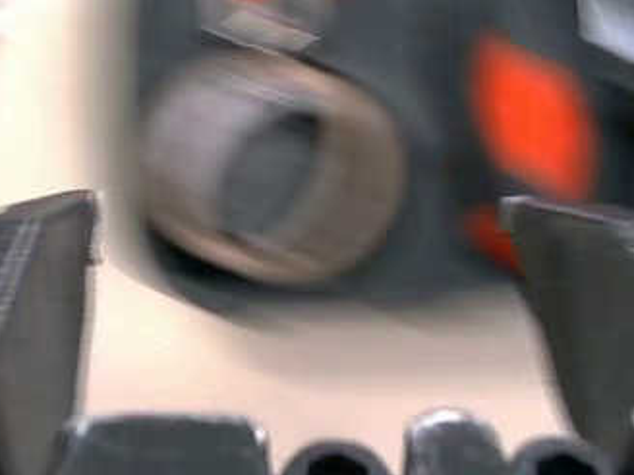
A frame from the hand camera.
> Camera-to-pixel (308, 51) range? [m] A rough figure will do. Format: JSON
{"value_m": 0.18}
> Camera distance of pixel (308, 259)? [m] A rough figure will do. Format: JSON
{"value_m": 0.16}
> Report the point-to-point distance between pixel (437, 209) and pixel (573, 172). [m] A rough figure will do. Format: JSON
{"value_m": 0.03}
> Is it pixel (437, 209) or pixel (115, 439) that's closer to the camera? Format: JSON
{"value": "pixel (115, 439)"}
